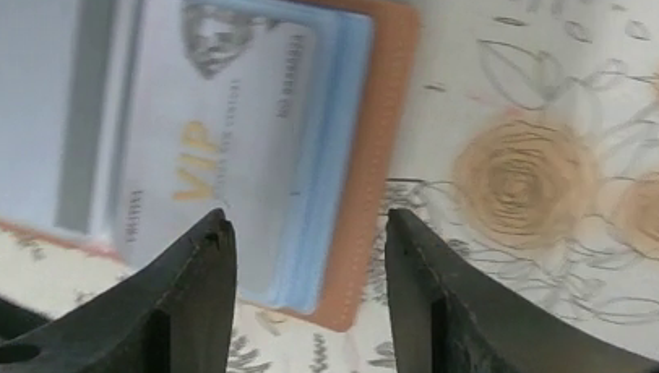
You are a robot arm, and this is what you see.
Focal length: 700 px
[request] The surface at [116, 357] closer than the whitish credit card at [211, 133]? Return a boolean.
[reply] True
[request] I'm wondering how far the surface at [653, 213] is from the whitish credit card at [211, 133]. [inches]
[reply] 5.2
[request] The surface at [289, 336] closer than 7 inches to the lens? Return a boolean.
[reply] False
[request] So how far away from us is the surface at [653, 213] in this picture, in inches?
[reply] 8.0
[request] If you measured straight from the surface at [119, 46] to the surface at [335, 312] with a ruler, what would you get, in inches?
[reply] 4.3
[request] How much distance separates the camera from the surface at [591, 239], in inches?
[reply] 8.2
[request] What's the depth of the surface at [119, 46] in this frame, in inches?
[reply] 8.5
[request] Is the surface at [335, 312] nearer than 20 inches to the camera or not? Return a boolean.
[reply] True
